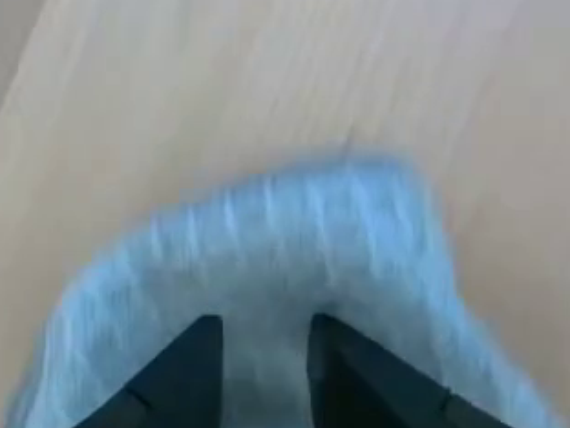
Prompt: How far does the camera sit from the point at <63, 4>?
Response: It's 0.134 meters away.

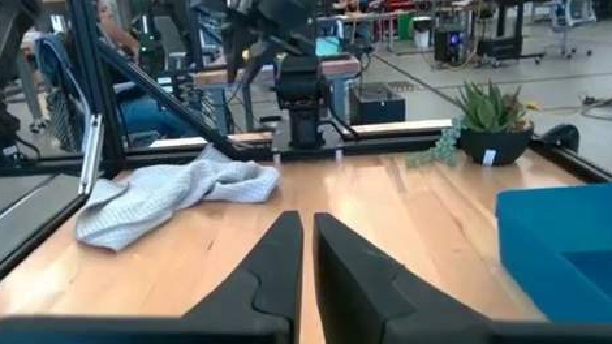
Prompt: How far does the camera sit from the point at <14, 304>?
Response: It's 0.396 meters away.

